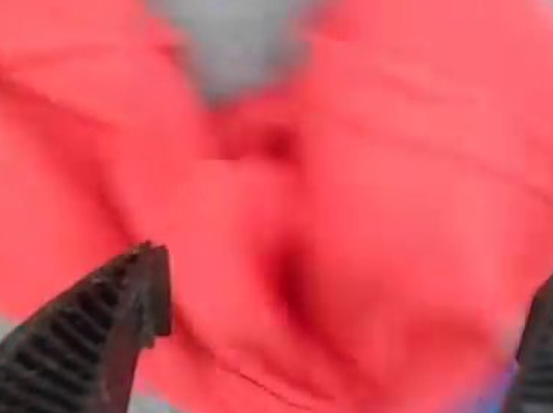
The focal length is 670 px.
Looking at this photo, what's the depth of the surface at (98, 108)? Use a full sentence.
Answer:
The photo places the surface at (98, 108) at a depth of 7.5 inches.
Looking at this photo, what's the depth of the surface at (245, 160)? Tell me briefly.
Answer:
The depth of the surface at (245, 160) is 7.8 inches.
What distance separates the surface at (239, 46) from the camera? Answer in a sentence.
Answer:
The distance between the camera and the surface at (239, 46) comes out to 7.4 inches.
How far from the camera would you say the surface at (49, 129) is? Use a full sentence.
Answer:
From the viewpoint of this photo, the surface at (49, 129) is 7.7 inches away.
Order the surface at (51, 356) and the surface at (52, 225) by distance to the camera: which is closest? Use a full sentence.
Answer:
In the comparison between the surface at (51, 356) and the surface at (52, 225), the closer to the camera is the surface at (51, 356).
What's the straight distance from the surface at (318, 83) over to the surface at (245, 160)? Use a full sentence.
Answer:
The distance separating the surface at (318, 83) and the surface at (245, 160) is roughly 1.2 inches.
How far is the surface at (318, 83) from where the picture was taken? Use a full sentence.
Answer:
The photo places the surface at (318, 83) at a depth of 7.3 inches.
